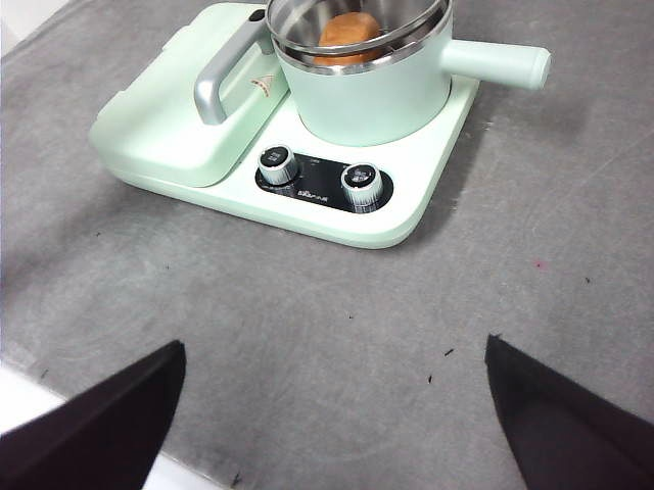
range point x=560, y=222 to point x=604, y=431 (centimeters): 36.0
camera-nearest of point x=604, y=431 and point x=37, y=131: point x=604, y=431
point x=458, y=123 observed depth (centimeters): 42.2
